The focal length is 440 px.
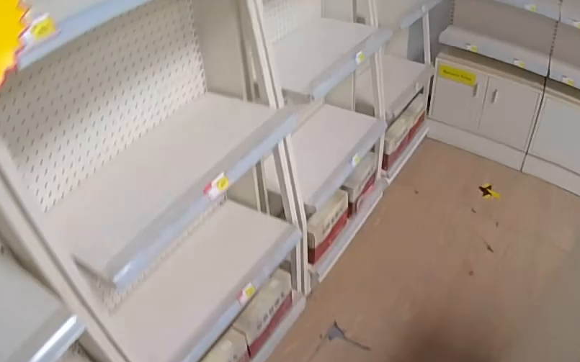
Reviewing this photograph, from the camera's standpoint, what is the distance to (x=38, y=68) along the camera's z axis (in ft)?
2.447

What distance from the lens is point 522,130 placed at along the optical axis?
93.03 inches

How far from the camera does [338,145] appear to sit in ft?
5.901

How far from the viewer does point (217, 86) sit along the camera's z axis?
1.210 m
